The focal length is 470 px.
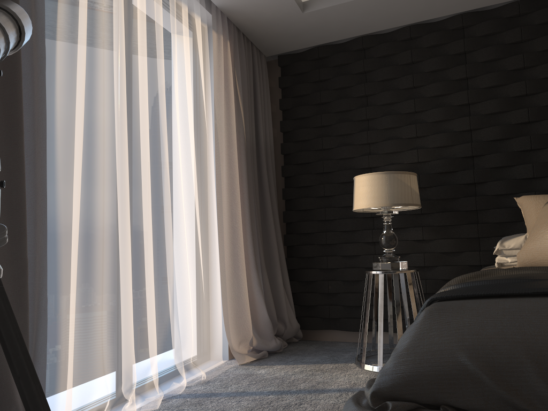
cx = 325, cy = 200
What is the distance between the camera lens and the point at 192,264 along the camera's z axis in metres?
2.89

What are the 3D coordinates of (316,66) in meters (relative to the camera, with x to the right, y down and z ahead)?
(-0.08, -1.17, 4.07)

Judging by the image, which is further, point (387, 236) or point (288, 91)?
point (288, 91)

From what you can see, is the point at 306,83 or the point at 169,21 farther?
the point at 306,83

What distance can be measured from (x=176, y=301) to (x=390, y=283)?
1480mm

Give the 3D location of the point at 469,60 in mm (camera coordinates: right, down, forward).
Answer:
(1087, -1058, 3555)

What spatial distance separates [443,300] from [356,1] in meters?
2.45

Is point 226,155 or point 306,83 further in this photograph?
point 306,83

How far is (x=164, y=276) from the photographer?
8.36ft

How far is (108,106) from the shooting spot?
2.23m

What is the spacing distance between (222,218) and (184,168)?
1.67 ft

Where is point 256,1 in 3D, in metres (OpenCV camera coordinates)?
(-0.48, -1.39, 3.30)

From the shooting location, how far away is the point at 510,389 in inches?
48.9

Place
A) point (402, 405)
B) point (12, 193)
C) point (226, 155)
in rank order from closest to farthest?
1. point (402, 405)
2. point (12, 193)
3. point (226, 155)

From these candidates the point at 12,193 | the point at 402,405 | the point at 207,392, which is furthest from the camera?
the point at 207,392

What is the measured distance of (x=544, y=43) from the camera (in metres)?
3.32

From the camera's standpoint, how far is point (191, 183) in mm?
2900

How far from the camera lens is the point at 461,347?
1.34m

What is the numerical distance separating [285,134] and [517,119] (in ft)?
6.22

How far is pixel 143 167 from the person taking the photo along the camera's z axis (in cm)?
239

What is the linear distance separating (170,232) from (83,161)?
0.64 metres

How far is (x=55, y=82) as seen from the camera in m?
1.94

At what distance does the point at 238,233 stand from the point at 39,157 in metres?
1.69
